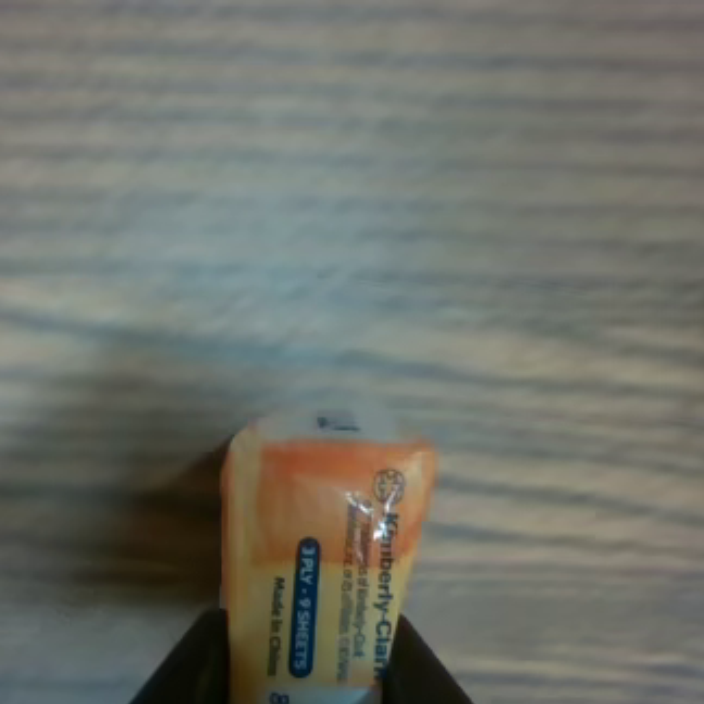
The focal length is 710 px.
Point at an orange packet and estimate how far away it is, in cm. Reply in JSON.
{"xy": [329, 470], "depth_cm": 7.5}
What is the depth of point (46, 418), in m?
0.131
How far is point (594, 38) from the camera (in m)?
0.157
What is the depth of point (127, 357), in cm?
13.5
